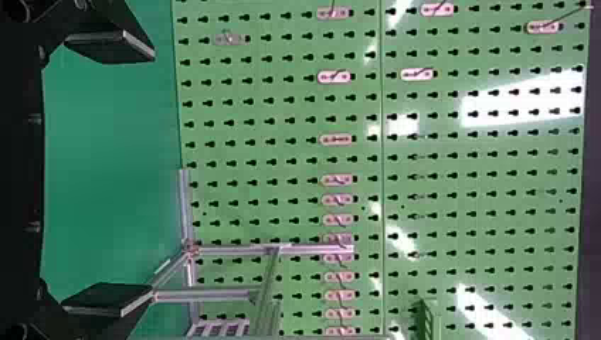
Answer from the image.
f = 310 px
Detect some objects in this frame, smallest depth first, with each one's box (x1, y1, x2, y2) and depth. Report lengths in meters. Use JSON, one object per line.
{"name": "pink pegboard hook", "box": [318, 69, 352, 85], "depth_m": 0.734}
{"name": "green metal pegboard", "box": [173, 0, 588, 340], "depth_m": 0.749}
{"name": "pink pegboard hook", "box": [320, 174, 354, 187], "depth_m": 0.758}
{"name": "pink pegboard hook", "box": [322, 194, 354, 207], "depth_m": 0.762}
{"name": "pink pegboard hook", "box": [322, 214, 354, 227], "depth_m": 0.767}

